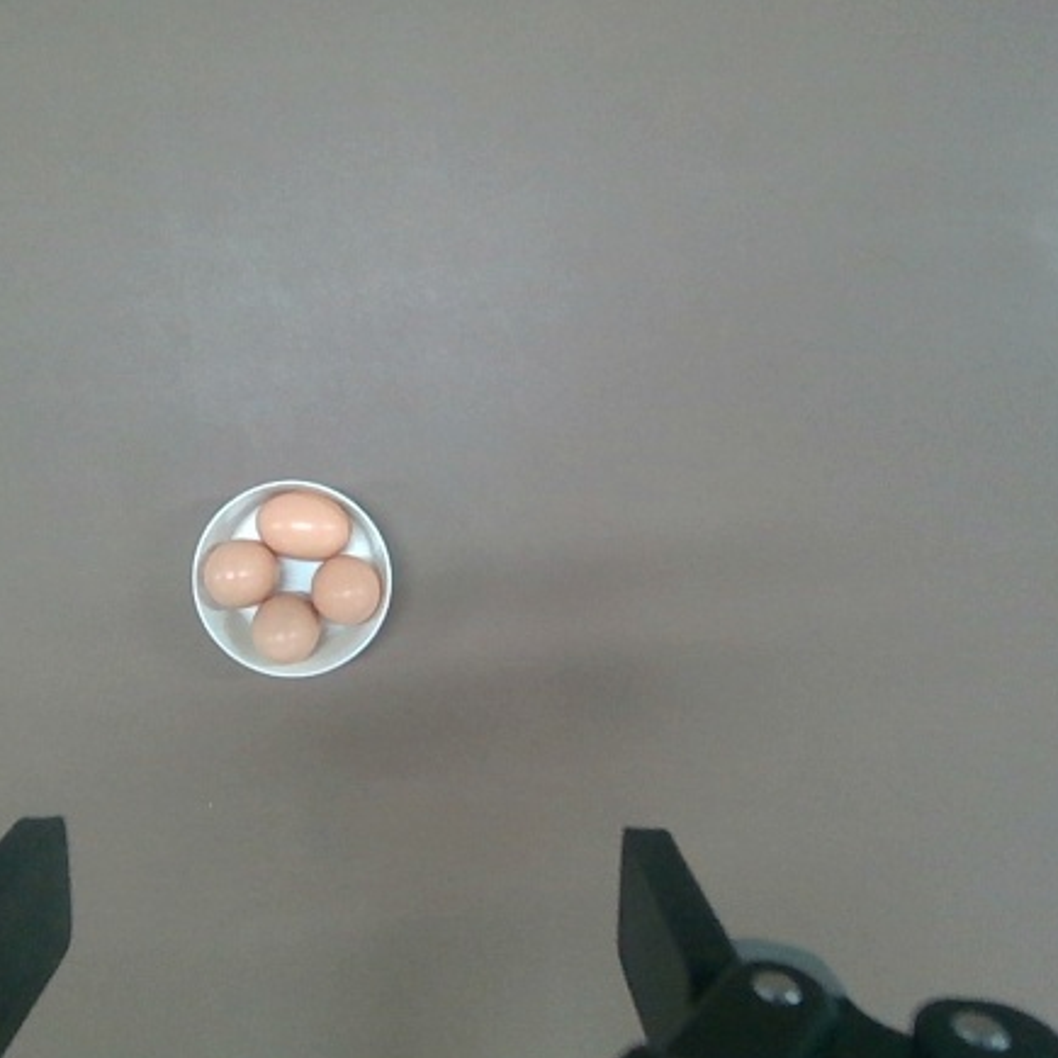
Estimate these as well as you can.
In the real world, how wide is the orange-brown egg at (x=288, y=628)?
4.0 centimeters
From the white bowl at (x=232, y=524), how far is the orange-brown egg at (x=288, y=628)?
7.7 centimeters
